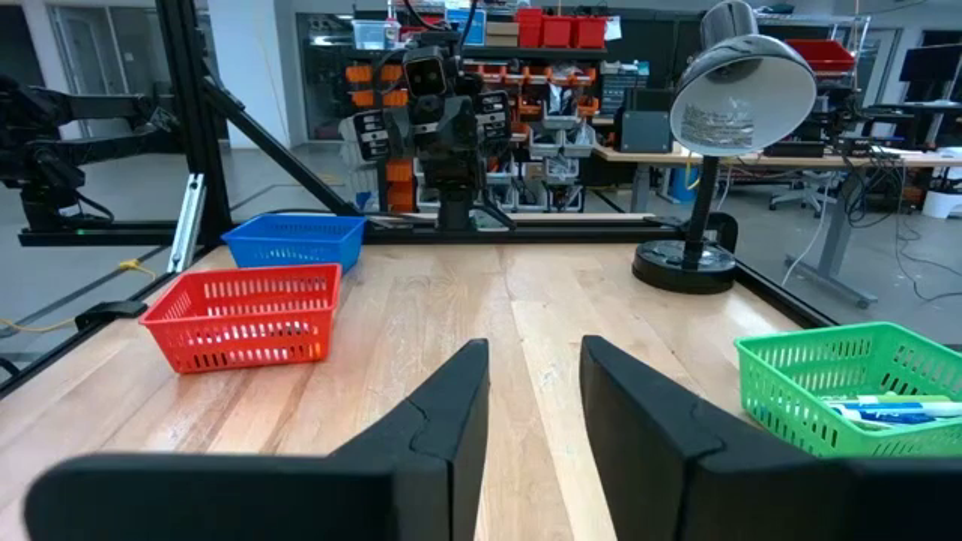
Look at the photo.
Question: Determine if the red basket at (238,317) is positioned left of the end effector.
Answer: Yes

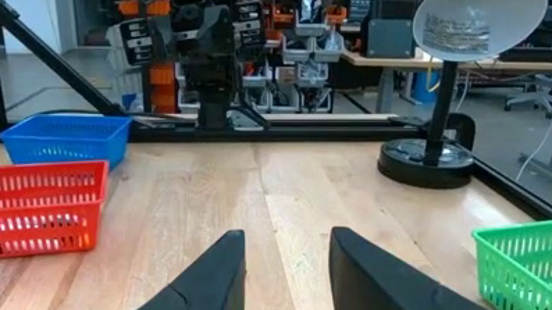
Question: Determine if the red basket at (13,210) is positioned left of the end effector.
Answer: Yes

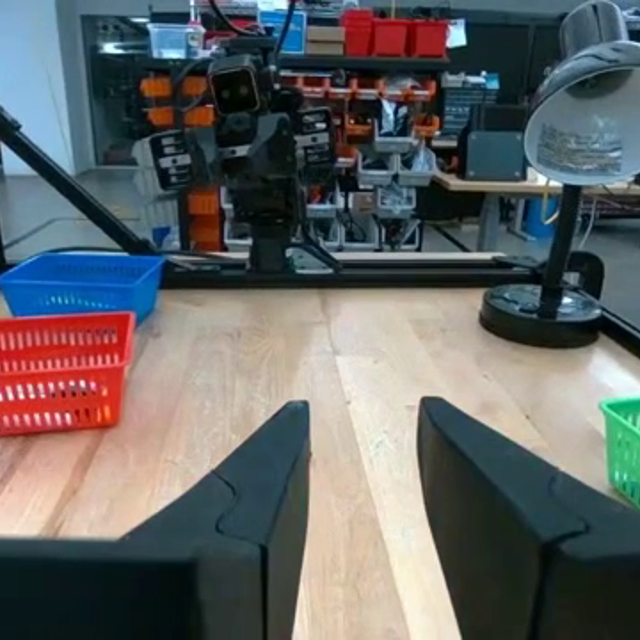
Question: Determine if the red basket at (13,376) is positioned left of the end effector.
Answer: Yes

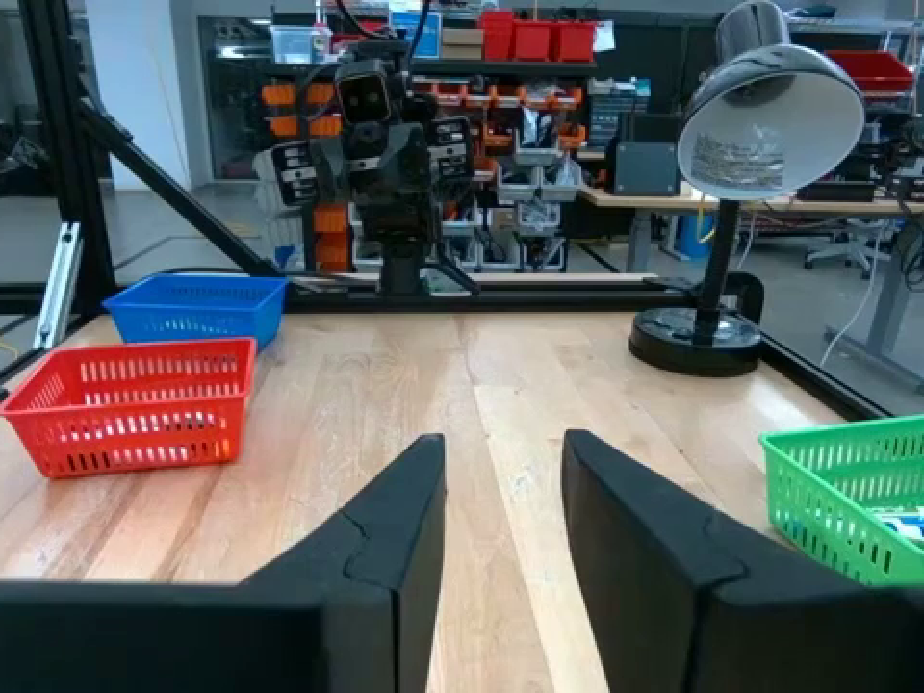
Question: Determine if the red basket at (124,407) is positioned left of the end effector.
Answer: Yes

